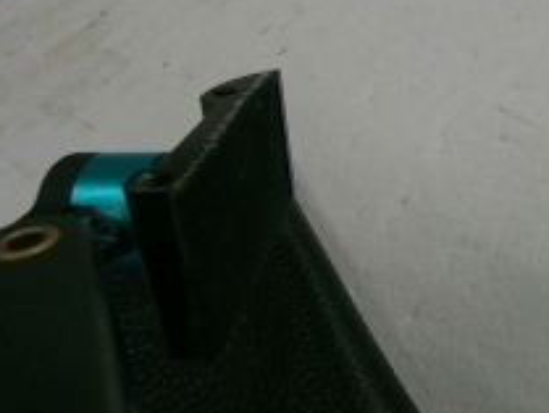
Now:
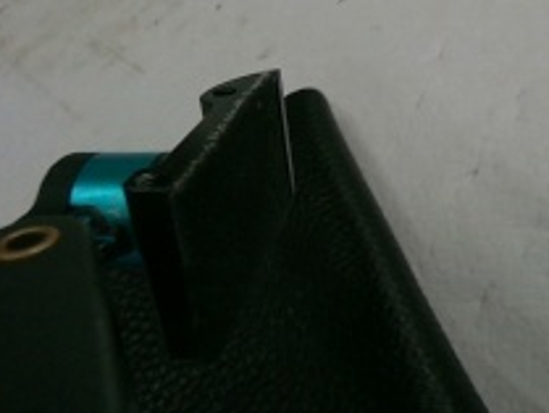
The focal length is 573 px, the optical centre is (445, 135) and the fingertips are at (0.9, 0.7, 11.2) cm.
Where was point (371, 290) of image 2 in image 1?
[309, 310]
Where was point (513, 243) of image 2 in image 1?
[440, 261]
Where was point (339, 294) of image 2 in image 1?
[280, 316]
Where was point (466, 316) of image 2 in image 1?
[399, 330]
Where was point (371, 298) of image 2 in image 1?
[309, 317]
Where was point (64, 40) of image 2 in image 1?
[15, 103]
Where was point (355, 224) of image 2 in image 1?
[294, 252]
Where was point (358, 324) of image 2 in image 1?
[298, 342]
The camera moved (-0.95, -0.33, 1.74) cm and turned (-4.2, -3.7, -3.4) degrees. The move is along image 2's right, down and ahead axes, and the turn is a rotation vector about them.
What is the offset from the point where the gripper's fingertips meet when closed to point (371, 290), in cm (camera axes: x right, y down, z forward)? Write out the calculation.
Same point in image 1: (309, 310)
Lens distortion: small
With the camera's turn undone = (309, 310) rotated by (4.2, 3.7, 3.4) degrees = (341, 256)
Shift in y = 256 − 290 = -34 px
Pixels from centre = 256 − 135 = 121 px
Depth = (focal length × move down − pixels from centre × move ahead) / shift = (573 × (-0.33) − 121 × 1.74) / (-34) = (-189.09 − 210.54) / (-34) = -399.63 / (-34) = 11.8 cm
Right of the camera = (x − centre x) × depth / focal length = (371 − 445) × 11.8 / 573 = -1.5 cm
Down from the camera = (y − centre y) × depth / focal length = (290 − 135) × 11.8 / 573 = 3.2 cm
Offset = (right, down, depth) − fingertips = (-1.5, 3.2, 11.8) − (0.9, 0.7, 11.2) = (-2.4, 2.5, 0.6) cm
Is that point where the fingertips would close? no
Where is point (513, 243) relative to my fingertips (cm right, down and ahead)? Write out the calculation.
Same point in image 1: (440, 261)
Lens distortion: small
With the camera's turn undone = (440, 261) rotated by (4.2, 3.7, 3.4) degrees = (471, 218)
Shift in x = 471 − 513 = -42 px
Pixels from centre = 471 − 445 = 26 px
Depth = (focal length × move right − pixels from centre × move ahead) / shift = (573 × (-0.95) − 26 × 1.74) / (-42) = (-544.35 − 45.24) / (-42) = -589.59 / (-42) = 14.0 cm
Right of the camera = (x − centre x) × depth / focal length = (513 − 445) × 14.0 / 573 = 1.7 cm
Down from the camera = (y − centre y) × depth / focal length = (243 − 135) × 14.0 / 573 = 2.6 cm
Offset = (right, down, depth) − fingertips = (1.7, 2.6, 14.0) − (0.9, 0.7, 11.2) = (0.8, 1.9, 2.8) cm
Is that point where the fingertips would close? no
